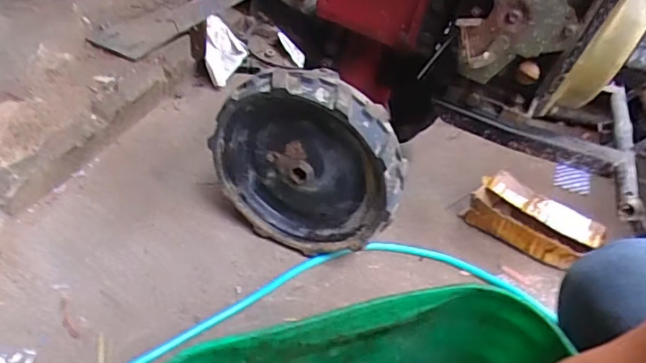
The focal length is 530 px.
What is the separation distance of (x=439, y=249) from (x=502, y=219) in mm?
117

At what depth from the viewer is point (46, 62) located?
44.21 inches

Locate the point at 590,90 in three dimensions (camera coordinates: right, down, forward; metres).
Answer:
(0.325, -0.110, 0.638)

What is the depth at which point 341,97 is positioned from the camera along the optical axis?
69.1 cm

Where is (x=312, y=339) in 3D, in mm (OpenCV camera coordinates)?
(-7, 112, 373)

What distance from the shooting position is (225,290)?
797mm

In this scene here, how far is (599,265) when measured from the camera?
0.387 m

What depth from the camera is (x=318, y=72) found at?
716 mm

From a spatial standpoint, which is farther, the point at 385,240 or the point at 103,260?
the point at 385,240

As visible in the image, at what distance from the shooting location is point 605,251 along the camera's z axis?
15.51 inches

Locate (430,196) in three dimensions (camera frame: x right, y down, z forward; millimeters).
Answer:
(212, 29, 1034)

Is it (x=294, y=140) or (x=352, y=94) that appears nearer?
(x=352, y=94)

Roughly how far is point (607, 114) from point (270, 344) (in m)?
1.071

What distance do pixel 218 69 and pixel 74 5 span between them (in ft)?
1.403

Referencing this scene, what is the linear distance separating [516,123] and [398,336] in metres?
0.380

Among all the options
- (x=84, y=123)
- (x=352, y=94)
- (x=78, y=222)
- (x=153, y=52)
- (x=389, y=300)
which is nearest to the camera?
(x=389, y=300)

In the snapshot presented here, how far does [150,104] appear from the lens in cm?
111.6

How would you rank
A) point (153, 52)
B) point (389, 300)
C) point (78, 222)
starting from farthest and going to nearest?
point (153, 52) > point (78, 222) > point (389, 300)

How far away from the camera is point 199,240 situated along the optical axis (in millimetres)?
872

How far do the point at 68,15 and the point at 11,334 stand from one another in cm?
88.2

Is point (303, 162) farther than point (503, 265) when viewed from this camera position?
No

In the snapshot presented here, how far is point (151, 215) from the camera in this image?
91.0cm

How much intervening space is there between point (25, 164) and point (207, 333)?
0.418 m
